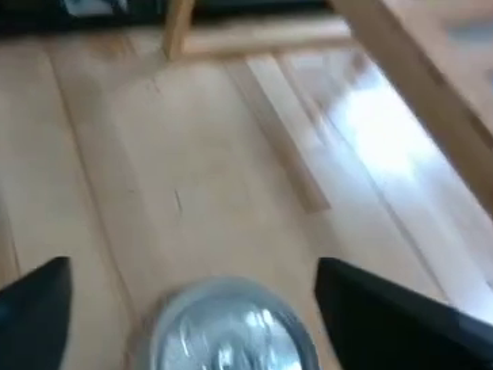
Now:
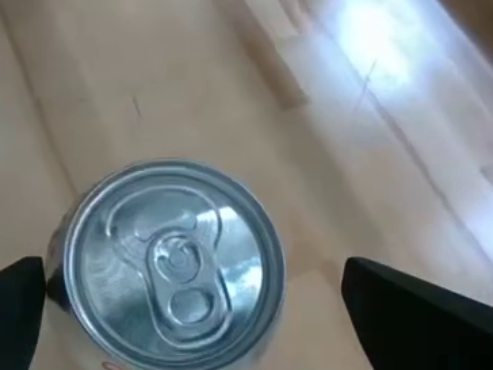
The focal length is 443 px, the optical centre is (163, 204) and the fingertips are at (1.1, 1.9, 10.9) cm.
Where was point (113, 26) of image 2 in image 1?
[161, 127]
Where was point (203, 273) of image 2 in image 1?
out of view
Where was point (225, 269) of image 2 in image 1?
out of view
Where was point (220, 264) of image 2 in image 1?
[268, 367]
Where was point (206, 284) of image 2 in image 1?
out of view
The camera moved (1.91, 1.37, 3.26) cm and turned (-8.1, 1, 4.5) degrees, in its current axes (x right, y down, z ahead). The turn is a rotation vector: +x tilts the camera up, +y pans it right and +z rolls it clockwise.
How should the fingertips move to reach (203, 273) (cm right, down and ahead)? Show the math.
Match in image 1: out of view, so can't triangulate
Estimated depth ~ 10.6 cm
Right of the camera = (x - centre x) * depth / focal length = (203 - 163) * 10.6 / 443 = 1.0 cm
Down from the camera = (y - centre y) * depth / focal length = (273 - 204) * 10.6 / 443 = 1.7 cm
From the fingertips = (right, down, depth) - fingertips = (1.0, 1.7, 10.6) - (1.1, 1.9, 10.9) = (-0.1, -0.2, -0.3) cm
Between the fingers? yes
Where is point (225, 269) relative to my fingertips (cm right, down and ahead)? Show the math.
Match in image 1: out of view, so can't triangulate
Estimated depth ~ 10.8 cm
Right of the camera = (x - centre x) * depth / focal length = (225 - 163) * 10.8 / 443 = 1.5 cm
Down from the camera = (y - centre y) * depth / focal length = (269 - 204) * 10.8 / 443 = 1.6 cm
From the fingertips = (right, down, depth) - fingertips = (1.5, 1.6, 10.8) - (1.1, 1.9, 10.9) = (0.4, -0.3, -0.1) cm
Between the fingers? yes
